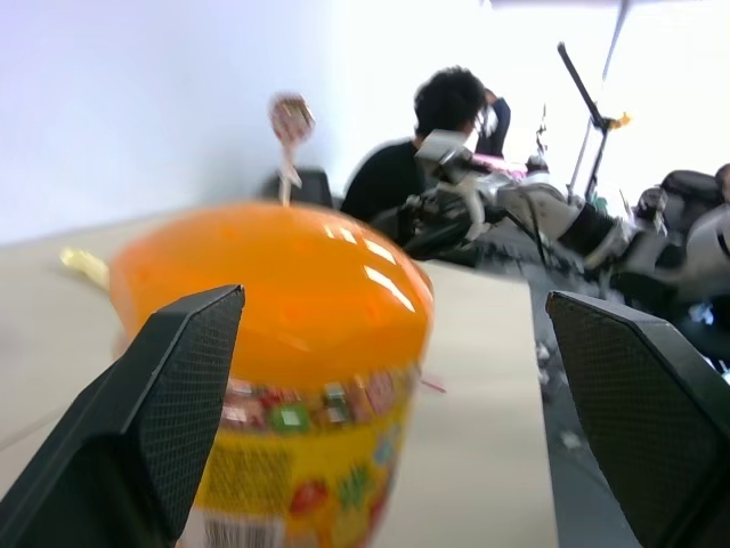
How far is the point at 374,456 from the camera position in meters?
0.180

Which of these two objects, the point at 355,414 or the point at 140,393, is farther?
the point at 355,414

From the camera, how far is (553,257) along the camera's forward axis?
483 millimetres

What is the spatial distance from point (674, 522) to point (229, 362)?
81 millimetres

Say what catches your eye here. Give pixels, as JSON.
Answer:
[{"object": "person", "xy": [439, 115]}]

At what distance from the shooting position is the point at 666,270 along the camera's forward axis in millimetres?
434

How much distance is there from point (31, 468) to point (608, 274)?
49.9cm

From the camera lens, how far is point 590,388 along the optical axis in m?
0.083

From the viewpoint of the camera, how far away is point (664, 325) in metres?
0.074

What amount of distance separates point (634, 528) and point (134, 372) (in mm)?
78

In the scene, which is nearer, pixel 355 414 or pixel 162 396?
pixel 162 396

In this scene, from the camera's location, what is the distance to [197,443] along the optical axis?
7.4 centimetres

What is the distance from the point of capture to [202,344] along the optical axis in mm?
77

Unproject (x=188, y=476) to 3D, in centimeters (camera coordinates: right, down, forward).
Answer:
(-2.8, 3.2, 7.0)

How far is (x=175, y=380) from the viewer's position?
66 mm

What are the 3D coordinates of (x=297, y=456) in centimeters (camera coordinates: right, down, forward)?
(-2.4, 6.3, 15.8)

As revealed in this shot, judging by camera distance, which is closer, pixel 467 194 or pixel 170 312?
pixel 170 312
